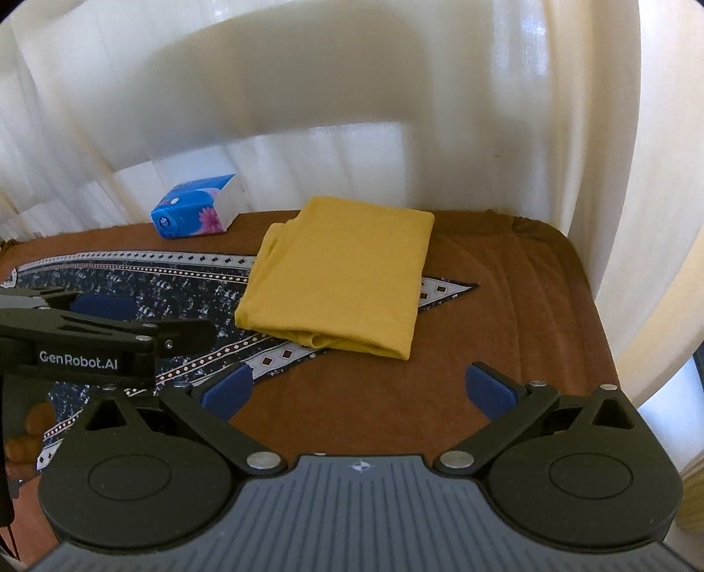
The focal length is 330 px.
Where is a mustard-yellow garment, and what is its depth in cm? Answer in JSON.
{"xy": [343, 273], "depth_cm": 30.5}
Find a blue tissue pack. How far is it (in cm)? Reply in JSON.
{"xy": [196, 214], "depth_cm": 41.1}
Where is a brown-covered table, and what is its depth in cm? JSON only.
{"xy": [528, 317], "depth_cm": 27.8}
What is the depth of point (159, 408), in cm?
7.0
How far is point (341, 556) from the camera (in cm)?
3.5
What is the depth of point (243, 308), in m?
0.296
